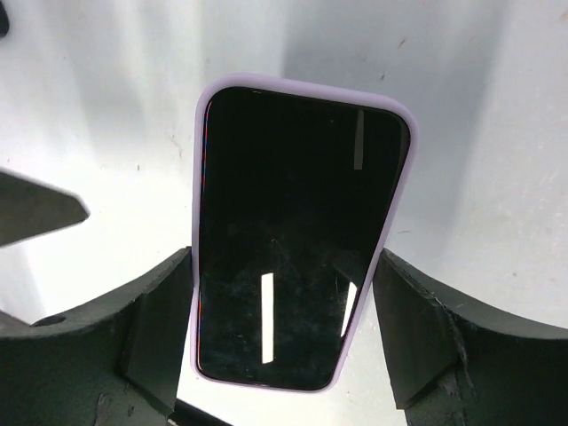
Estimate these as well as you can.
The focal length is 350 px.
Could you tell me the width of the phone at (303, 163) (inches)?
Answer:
2.9
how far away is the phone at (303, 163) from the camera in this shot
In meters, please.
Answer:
0.119
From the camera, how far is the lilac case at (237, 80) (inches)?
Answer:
4.3
